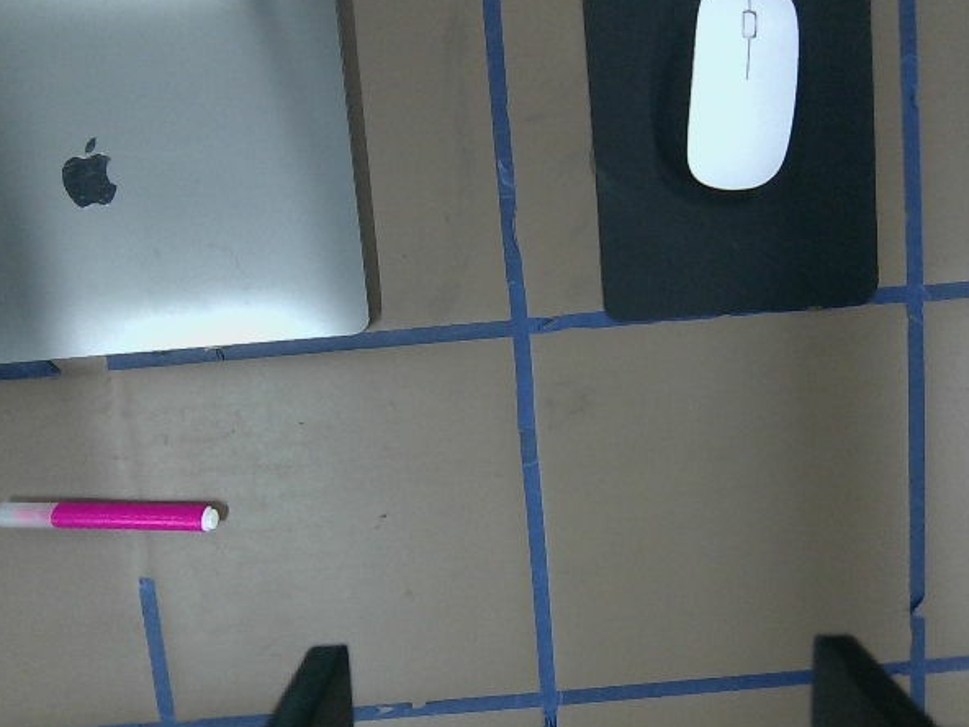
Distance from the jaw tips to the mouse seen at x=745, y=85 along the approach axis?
Approx. 11.2 inches.
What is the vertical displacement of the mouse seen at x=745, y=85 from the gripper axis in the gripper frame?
7.6 inches up.
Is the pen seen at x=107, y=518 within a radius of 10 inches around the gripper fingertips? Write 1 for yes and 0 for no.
0
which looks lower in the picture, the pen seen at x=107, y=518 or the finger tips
The finger tips.
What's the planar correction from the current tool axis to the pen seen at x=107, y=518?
10.4 inches left / 2.3 inches down.
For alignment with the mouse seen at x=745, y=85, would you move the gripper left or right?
Right.
